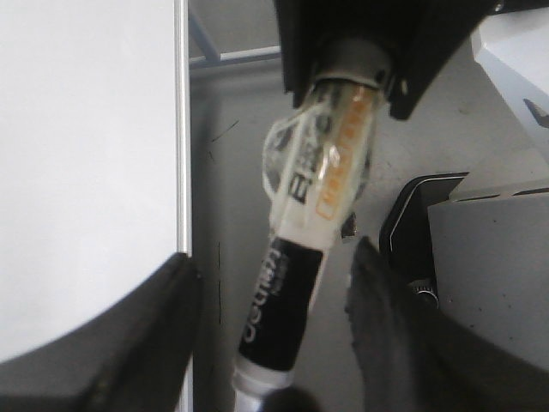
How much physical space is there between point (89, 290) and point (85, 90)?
0.17m

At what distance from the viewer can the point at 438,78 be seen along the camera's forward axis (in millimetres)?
1112

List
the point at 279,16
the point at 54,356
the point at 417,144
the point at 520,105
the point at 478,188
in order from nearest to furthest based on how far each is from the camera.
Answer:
the point at 54,356 → the point at 279,16 → the point at 520,105 → the point at 478,188 → the point at 417,144

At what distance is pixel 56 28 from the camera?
1.163 feet

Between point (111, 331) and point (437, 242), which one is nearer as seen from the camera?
point (111, 331)

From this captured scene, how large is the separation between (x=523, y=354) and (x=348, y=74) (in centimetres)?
61.1

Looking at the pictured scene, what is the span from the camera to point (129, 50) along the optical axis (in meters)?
0.41

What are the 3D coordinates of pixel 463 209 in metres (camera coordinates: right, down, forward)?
(0.312, 0.038, 0.701)

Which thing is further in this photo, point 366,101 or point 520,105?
point 520,105

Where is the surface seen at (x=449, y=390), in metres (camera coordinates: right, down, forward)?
(0.028, 0.033, 0.069)

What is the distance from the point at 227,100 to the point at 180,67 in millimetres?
753

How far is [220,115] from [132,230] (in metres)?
0.84

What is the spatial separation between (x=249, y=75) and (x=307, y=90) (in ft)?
3.75

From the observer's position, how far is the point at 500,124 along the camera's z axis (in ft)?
3.47

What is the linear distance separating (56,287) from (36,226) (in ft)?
0.16

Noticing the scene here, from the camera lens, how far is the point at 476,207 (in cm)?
66.2

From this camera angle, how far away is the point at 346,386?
3.280ft

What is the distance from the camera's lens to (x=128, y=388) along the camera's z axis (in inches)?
2.85

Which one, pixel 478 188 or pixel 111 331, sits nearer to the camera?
pixel 111 331

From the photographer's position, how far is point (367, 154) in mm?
102

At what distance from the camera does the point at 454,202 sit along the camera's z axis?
0.74 meters

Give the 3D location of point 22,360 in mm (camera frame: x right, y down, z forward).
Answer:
(-41, 28, 69)

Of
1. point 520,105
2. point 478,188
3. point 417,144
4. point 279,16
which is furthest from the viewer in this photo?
point 417,144
